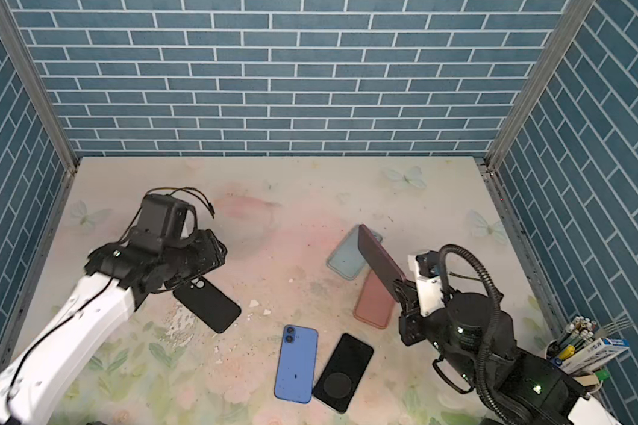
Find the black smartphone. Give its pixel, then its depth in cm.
(344, 369), 87.0 cm
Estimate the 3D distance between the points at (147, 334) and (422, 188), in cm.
78.2
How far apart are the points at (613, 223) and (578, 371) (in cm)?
29.4
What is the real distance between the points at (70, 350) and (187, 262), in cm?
24.7
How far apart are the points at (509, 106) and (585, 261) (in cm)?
43.0
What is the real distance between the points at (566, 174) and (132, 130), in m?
1.05
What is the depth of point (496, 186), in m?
1.25
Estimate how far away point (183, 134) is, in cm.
120.6
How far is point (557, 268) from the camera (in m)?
1.02
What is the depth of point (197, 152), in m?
1.25
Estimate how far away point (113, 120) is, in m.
1.17
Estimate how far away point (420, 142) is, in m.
1.23
